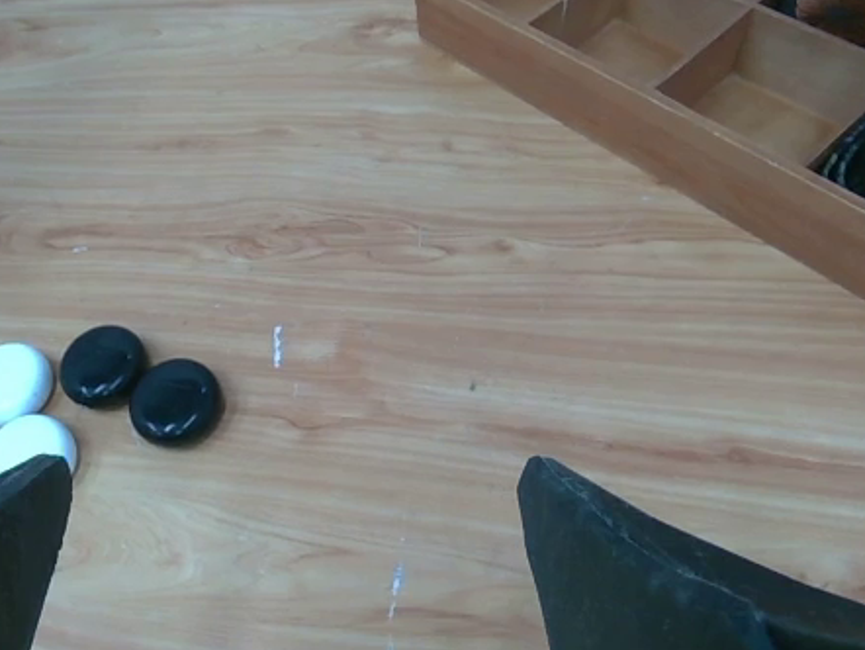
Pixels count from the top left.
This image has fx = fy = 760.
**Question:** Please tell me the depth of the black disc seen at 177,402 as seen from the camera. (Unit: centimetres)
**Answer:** Somewhere near 38.9 centimetres.

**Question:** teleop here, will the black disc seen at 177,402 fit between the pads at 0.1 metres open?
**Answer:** Yep

